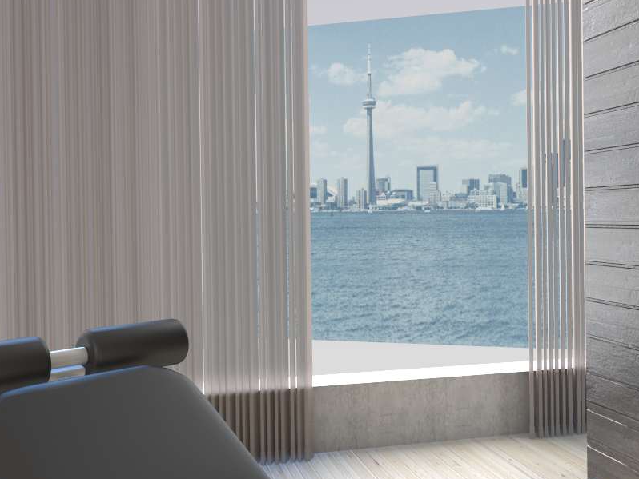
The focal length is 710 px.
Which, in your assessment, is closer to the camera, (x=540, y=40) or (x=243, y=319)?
(x=243, y=319)

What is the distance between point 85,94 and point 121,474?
1822 millimetres

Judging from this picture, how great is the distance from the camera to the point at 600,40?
7.68 ft

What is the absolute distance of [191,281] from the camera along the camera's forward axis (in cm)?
259

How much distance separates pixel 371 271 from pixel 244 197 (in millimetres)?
29989

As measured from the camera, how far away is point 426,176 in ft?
104

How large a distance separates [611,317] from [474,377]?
77 cm

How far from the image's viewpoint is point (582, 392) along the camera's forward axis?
300 centimetres

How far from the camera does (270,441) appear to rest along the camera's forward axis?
8.77 feet

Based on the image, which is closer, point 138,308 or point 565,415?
point 138,308

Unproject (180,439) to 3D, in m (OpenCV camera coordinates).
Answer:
(-0.20, 0.29, 1.04)

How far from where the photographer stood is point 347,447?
112 inches

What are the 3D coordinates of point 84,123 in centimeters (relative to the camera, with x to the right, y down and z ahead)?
(-83, -41, 248)

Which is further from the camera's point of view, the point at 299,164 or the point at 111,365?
the point at 299,164

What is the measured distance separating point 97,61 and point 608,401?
209cm

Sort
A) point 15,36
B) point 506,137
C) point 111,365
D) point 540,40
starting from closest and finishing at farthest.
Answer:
point 111,365 → point 15,36 → point 540,40 → point 506,137

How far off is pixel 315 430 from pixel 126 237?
1049mm

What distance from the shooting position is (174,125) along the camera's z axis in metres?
2.56

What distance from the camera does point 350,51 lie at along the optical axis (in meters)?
32.4

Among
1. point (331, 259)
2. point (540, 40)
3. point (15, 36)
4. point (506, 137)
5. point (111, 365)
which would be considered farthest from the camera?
point (331, 259)

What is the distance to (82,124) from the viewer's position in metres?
2.48

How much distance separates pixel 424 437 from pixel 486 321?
29220 millimetres

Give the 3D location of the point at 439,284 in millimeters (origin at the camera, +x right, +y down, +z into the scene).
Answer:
(5317, 1987, 31651)
